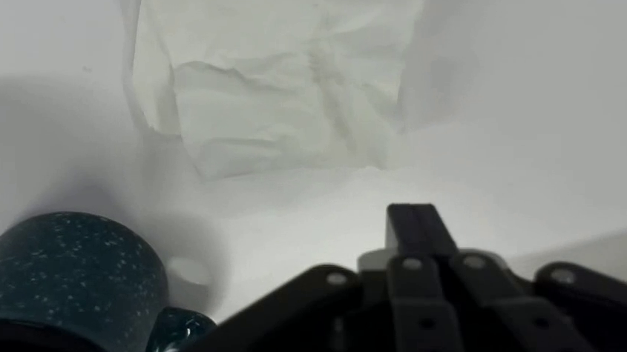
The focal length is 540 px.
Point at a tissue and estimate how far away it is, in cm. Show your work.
Location: (282, 38)
Edge pixels: (137, 28), (408, 49)
Apparent size = sqrt((408 - 137)**2 + (49 - 28)**2) = 272 px
Physical size ~ 12.5 cm
Distance = focal length * physical size / apparent size = 540 * 12.5 / 272 = 24.8 cm
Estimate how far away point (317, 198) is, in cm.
29.1
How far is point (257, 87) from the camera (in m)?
0.256
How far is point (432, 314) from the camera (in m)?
0.100
